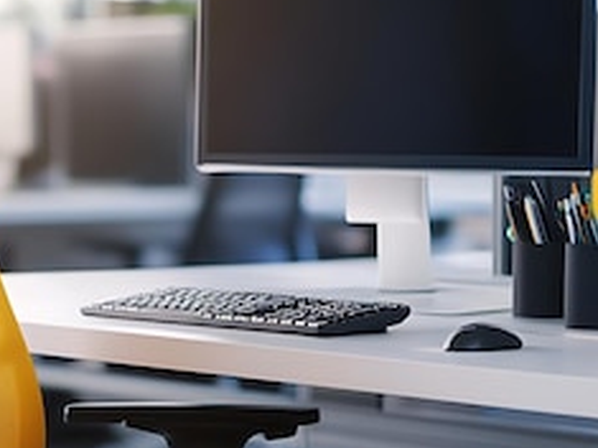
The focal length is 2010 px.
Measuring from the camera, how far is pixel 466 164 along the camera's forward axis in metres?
2.24

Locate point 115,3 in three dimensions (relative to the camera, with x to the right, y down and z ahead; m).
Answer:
(-0.64, -0.77, 6.99)

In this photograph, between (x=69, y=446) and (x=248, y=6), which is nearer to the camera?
(x=248, y=6)

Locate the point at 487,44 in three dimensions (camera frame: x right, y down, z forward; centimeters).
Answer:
(21, -20, 225)

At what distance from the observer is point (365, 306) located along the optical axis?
1.98 m

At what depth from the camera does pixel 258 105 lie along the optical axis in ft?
7.86

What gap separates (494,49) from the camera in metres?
2.25

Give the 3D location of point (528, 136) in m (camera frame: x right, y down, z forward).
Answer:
(0.25, -0.10, 2.23)

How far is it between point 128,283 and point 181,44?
2.72 m

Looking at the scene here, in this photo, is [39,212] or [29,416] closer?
[29,416]

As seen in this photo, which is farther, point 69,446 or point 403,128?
point 69,446

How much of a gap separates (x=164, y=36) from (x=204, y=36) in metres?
2.85

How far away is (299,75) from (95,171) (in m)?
3.28

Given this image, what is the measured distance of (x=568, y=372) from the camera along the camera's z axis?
161 cm

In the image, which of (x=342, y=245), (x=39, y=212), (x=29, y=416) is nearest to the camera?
(x=29, y=416)

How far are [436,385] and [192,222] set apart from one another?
348 centimetres

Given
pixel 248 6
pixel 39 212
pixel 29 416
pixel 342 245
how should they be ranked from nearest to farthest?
pixel 29 416 → pixel 248 6 → pixel 39 212 → pixel 342 245

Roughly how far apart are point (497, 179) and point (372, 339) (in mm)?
773

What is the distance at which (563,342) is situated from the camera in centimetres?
189

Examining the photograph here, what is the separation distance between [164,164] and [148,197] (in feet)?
0.50

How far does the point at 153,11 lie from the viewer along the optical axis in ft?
24.0

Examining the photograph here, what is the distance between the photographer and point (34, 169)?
5.54 meters

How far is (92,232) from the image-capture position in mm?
5169
